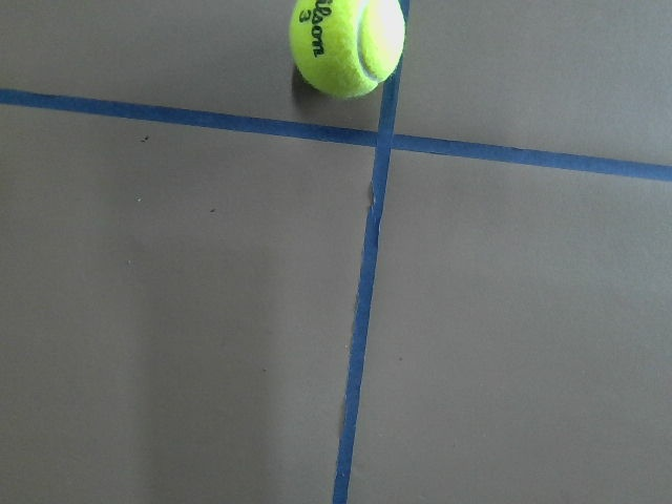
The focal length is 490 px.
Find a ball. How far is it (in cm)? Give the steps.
Pixel: (345, 43)
Edge pixels: (290, 49), (402, 49)
Size in pixels = 402 − 290 = 112 px
Physical size ≈ 6.3 cm
Depth = focal length × physical size / size in pixels = 490 × 6.3 / 112 = 27.6 cm
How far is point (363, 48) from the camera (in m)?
0.26
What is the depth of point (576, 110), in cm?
32.1
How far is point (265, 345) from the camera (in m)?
0.34
